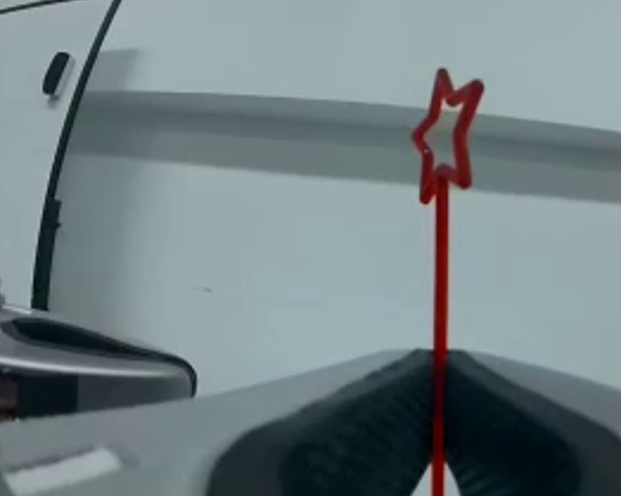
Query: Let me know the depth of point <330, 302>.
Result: Roughly 0.967 m.
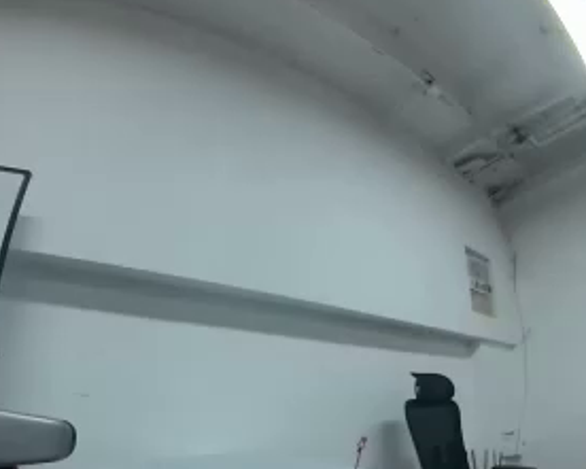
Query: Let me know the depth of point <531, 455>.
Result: Roughly 2.010 m.
